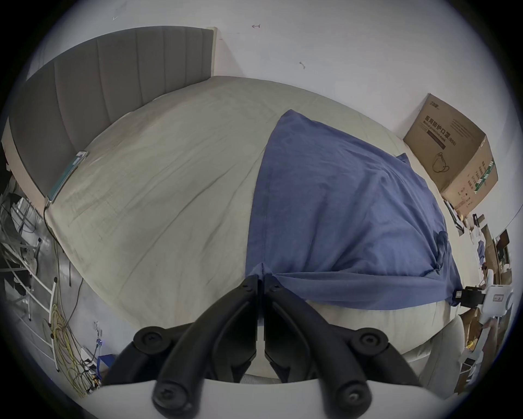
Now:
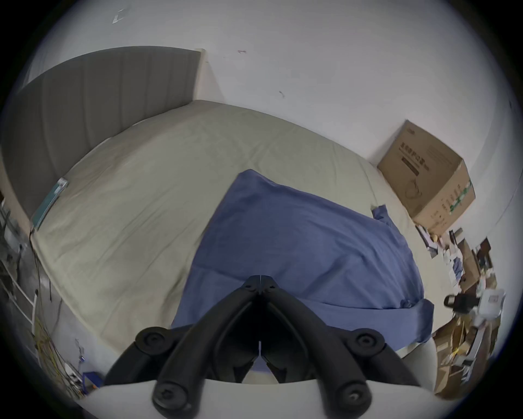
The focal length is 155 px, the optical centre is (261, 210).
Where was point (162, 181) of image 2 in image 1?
[195, 135]
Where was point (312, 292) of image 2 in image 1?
[367, 239]
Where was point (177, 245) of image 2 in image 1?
[218, 187]
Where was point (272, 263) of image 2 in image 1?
[325, 205]
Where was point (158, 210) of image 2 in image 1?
[193, 158]
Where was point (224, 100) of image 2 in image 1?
[243, 74]
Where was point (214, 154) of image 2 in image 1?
[246, 112]
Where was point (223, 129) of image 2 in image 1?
[250, 95]
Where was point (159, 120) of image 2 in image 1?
[181, 92]
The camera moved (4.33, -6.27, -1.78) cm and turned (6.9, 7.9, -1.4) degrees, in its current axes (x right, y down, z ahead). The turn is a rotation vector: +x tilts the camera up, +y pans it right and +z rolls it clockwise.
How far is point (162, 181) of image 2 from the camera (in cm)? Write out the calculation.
In image 1: (195, 135)
Lens distortion: too large to triangulate
Depth ≈ 28.5 cm
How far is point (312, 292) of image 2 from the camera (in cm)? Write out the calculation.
In image 1: (367, 239)
Lens distortion: too large to triangulate
Depth ≈ 21.7 cm
